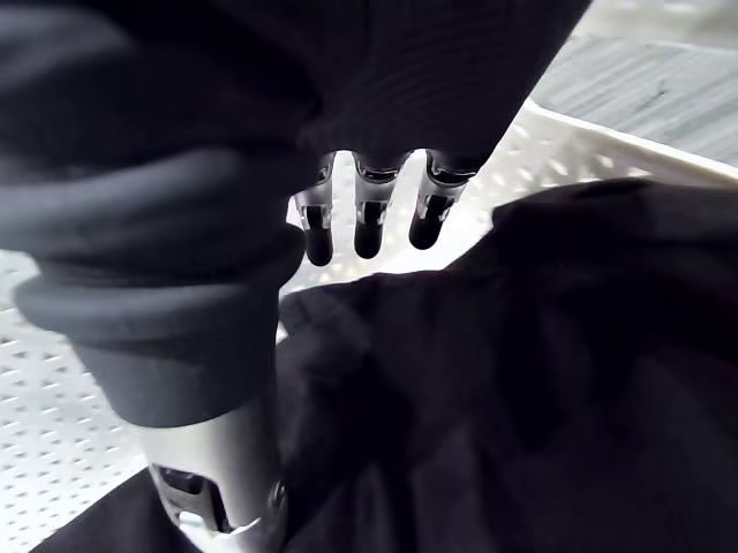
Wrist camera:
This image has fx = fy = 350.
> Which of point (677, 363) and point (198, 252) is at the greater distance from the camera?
point (677, 363)
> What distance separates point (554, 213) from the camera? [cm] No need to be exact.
17 centimeters
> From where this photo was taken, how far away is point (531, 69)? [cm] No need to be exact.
6 centimeters
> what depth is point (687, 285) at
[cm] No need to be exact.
13 centimeters
